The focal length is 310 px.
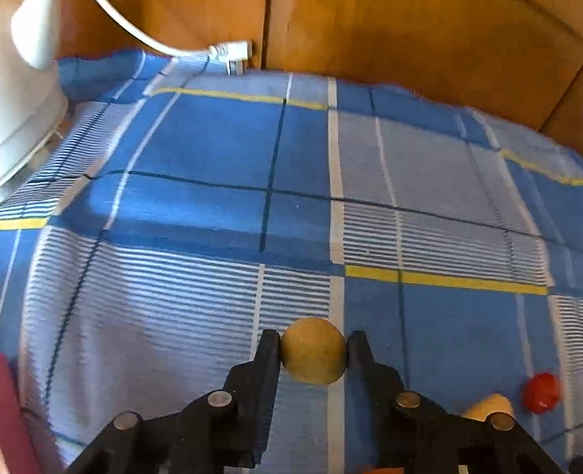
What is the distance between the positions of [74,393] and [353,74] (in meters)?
0.36

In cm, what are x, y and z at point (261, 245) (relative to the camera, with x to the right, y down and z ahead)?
(-1.7, 0.5, 17.0)

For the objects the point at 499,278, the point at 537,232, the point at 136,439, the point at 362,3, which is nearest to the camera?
the point at 136,439

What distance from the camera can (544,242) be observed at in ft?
0.66

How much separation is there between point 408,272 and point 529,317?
0.330 ft

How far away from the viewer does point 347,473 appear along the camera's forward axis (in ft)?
0.36

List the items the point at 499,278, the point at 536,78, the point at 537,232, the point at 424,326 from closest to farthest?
the point at 424,326
the point at 499,278
the point at 537,232
the point at 536,78

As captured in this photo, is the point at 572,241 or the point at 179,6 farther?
the point at 179,6

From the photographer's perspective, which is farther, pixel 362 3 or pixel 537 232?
pixel 362 3

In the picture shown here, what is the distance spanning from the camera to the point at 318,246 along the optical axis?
17.5cm

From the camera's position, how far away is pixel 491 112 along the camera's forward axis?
12.68 inches

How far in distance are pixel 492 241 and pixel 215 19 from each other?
32.6 centimetres

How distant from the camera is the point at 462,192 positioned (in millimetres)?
217

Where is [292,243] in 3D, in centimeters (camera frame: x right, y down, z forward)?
(0.1, 0.4, 17.4)

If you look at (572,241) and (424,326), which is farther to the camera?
(572,241)

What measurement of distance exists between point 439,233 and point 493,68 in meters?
0.26

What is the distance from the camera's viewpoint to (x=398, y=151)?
23.3 centimetres

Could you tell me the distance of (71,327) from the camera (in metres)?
0.12

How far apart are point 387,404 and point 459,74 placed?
0.36 m

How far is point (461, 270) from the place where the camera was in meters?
0.18

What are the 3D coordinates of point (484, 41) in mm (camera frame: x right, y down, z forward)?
(208, -224, 248)

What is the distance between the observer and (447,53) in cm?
27.1

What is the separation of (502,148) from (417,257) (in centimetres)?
20.3
